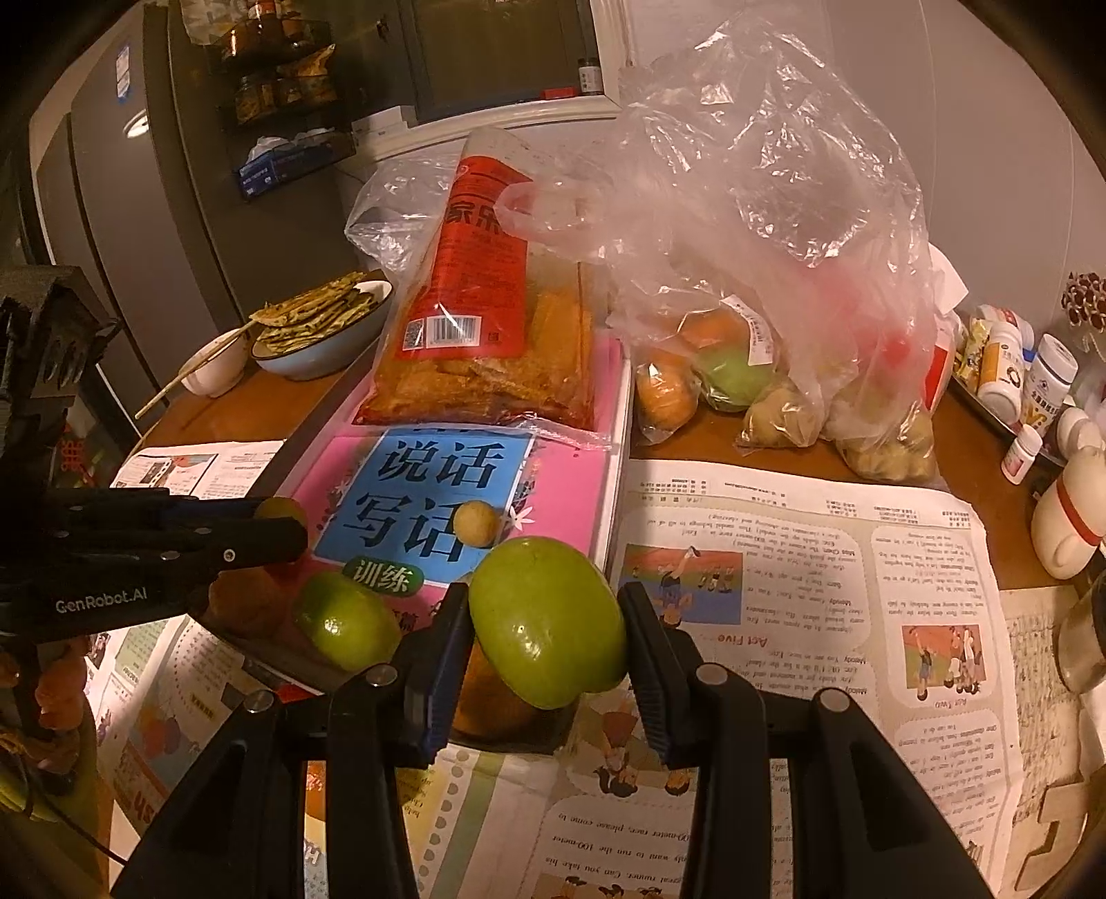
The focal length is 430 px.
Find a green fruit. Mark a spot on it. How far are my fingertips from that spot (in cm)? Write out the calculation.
Where the fingertips would meet: at (552, 600), depth ~ 12.9 cm
Green fruit: at (547, 616), depth ~ 9.4 cm
Ahead = object depth - fingertip depth = 9.4 - 12.9 = -3.5 cm
Right of the fingertips ~ -0.1 cm
Down from the fingertips ~ -0.6 cm
Distance = sqrt(ahead**2 + right**2 + down**2) = sqrt((-3.5)**2 + (-0.1)**2 + (-0.6)**2) = 3.6 cm
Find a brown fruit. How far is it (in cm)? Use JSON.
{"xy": [489, 713], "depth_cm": 12.5}
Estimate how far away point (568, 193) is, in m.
0.227
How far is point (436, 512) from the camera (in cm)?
23.3
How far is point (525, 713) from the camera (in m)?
0.128
